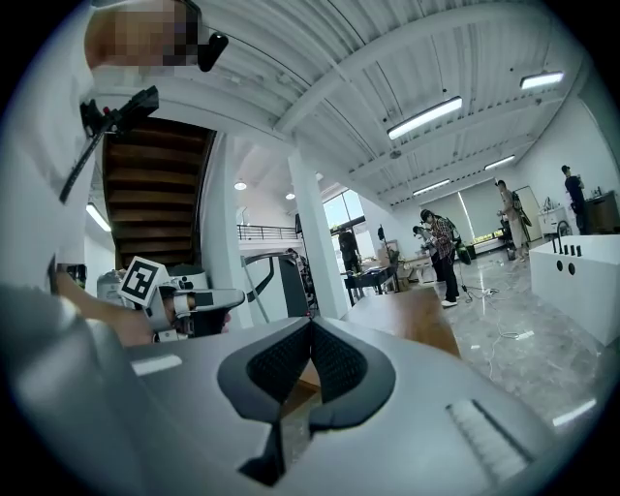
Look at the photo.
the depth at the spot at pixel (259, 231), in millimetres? 7424 millimetres from the camera.
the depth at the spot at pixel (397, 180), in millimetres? 3489 millimetres from the camera.
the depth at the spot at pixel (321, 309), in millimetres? 1520 millimetres from the camera.
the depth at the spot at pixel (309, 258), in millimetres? 1621 millimetres from the camera.
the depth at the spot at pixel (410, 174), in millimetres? 3214 millimetres from the camera.
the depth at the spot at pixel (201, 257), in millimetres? 2248 millimetres from the camera.
